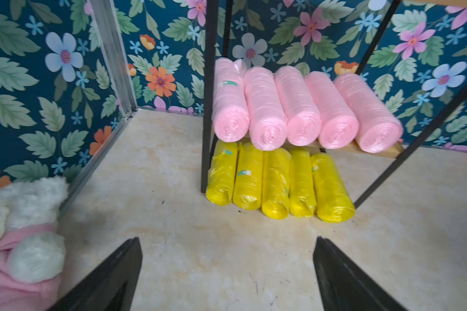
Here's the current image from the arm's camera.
Operator: Distance from the end of the fingers to the shelved yellow roll seen at (x=276, y=157), please.
Robot: 32.0 centimeters.
Operator: Tell me how much farther the gripper must advance to line up with the pink roll seen at (x=381, y=128).
Robot: 15.5 centimeters.
Operator: How far must the arm move sideways so the gripper is aligned with the pink roll seen at (x=381, y=128)?
Robot: Right: 18.4 centimeters.
